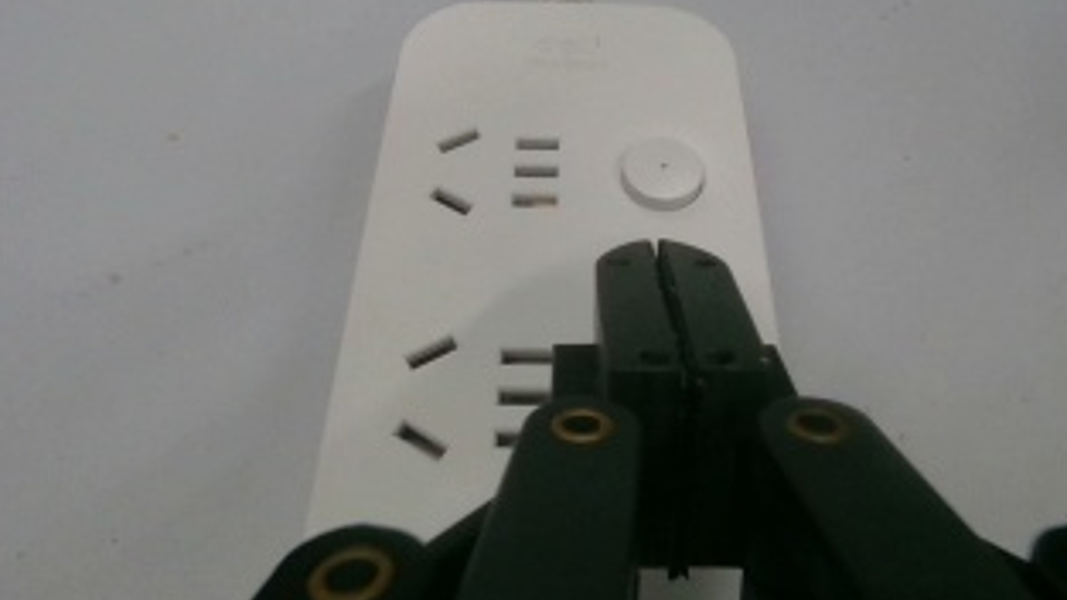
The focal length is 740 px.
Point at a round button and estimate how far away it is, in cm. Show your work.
Location: (663, 168)
Edges: (622, 173), (703, 173)
Size in the image = 703 − 622 = 81 px
Physical size ≈ 1.4 cm
Distance from the camera = focal length × physical size / size in the image = 740 × 1.4 / 81 = 12.8 cm
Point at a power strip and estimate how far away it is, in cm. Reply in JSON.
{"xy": [567, 148], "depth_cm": 13.4}
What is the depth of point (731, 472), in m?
0.076
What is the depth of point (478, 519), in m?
0.071
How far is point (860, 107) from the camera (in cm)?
18.4
